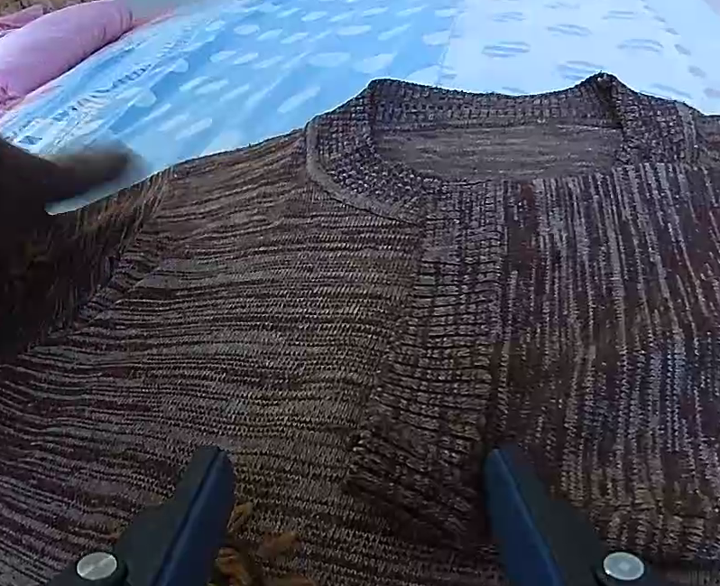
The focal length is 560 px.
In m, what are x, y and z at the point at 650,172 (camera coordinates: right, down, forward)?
(0.105, -0.044, 0.178)

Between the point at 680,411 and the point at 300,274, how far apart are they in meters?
0.129

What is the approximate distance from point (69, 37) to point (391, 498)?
1309mm

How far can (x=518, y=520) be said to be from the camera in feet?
0.280

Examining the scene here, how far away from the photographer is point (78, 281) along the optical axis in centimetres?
23.4

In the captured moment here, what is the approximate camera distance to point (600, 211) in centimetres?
17.3

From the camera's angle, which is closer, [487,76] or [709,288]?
[709,288]

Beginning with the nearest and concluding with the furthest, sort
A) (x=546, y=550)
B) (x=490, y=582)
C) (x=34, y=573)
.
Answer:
1. (x=546, y=550)
2. (x=490, y=582)
3. (x=34, y=573)

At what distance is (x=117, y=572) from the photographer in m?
0.067

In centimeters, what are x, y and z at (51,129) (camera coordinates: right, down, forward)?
(-34.7, -18.8, 53.8)

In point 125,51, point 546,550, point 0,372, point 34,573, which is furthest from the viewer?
point 125,51

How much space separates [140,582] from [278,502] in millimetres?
59

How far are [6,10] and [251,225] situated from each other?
1.633 m

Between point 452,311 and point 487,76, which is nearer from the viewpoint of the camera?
point 452,311

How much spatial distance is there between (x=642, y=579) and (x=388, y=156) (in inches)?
8.12

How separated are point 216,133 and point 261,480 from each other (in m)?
0.280

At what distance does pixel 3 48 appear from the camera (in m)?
0.936

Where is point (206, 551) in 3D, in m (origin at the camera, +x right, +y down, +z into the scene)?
(-0.026, 0.044, 0.085)

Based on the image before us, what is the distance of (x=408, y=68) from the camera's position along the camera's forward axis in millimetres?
332

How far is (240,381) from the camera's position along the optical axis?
0.159 metres

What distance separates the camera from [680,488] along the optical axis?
0.321 ft

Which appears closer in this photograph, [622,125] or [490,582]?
[490,582]

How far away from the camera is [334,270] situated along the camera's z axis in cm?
18.9
